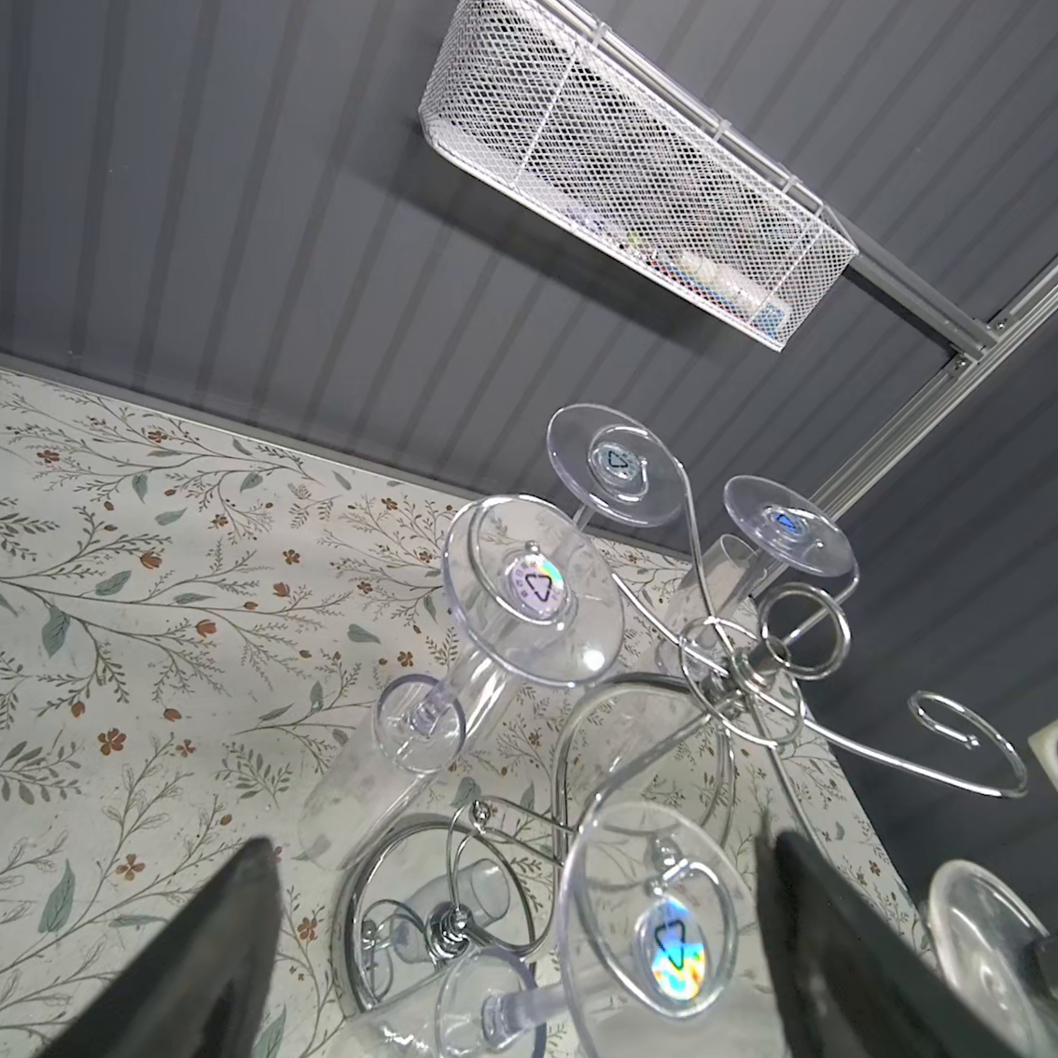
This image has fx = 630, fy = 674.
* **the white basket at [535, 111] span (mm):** 391
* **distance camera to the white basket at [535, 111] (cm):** 44.6
